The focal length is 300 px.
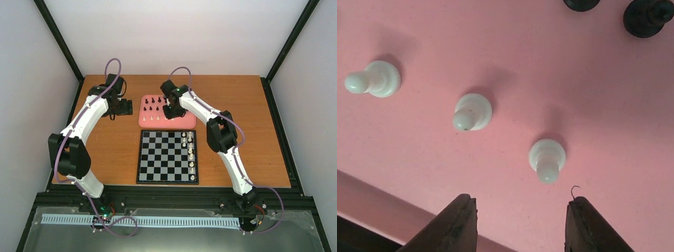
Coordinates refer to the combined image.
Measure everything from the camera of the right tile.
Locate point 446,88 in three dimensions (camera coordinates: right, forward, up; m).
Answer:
(-0.026, 0.130, 0.016)

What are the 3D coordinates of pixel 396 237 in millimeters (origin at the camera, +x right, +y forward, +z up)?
(-48, 137, -49)

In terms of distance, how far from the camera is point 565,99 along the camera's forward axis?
125 millimetres

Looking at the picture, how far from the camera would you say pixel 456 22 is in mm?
123

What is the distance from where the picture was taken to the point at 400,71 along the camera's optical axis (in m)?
0.131

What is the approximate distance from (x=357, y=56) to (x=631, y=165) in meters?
0.129

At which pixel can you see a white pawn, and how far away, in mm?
(547, 156), 121 mm

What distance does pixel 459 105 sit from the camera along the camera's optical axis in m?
0.126

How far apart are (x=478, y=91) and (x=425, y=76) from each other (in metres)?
0.024

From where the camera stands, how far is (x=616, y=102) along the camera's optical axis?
0.402 ft

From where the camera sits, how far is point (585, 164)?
13.1 centimetres

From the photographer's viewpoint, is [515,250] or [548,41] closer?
[548,41]

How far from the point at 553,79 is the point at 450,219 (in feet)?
0.239

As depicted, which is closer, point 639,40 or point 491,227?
point 639,40

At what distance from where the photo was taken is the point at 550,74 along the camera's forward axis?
0.123 meters

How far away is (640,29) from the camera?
10.9 cm

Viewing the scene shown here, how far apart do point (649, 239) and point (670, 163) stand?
37 mm
